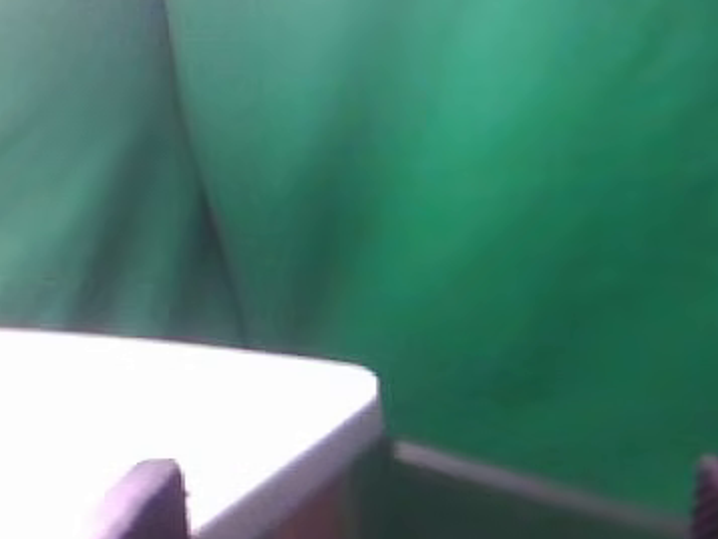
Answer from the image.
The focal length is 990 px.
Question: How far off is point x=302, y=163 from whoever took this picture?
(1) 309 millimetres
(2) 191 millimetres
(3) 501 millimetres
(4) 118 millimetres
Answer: 3

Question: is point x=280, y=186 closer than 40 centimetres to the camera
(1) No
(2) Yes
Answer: 1

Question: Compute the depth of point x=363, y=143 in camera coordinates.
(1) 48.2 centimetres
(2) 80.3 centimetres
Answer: 1

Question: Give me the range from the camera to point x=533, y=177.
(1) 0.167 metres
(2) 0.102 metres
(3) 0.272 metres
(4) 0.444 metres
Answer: 4

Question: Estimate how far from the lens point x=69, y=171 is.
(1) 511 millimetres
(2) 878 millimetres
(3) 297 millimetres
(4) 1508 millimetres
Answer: 1

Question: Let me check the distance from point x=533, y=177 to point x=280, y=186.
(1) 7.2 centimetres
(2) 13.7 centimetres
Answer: 2

